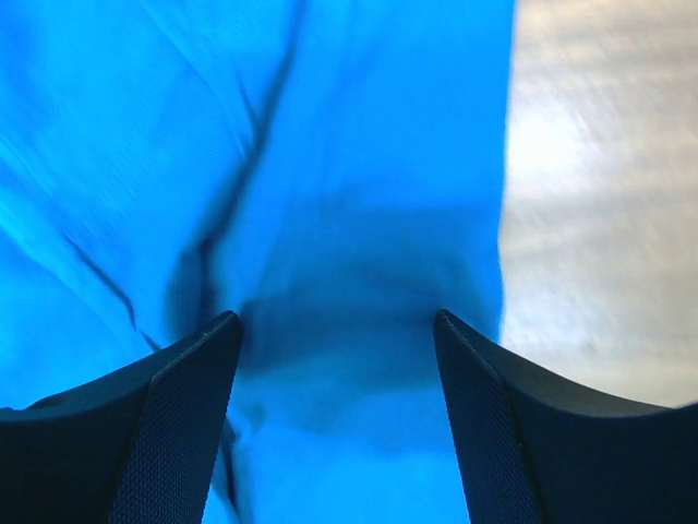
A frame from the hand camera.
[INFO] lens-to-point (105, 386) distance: 85 mm
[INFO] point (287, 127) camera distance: 140 mm
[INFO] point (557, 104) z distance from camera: 131 mm
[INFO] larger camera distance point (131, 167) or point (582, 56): Point (131, 167)
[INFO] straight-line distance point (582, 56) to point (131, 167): 150 mm
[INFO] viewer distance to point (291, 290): 152 mm
